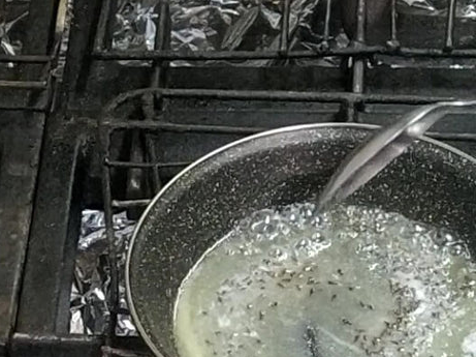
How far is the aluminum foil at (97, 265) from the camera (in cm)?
83.1
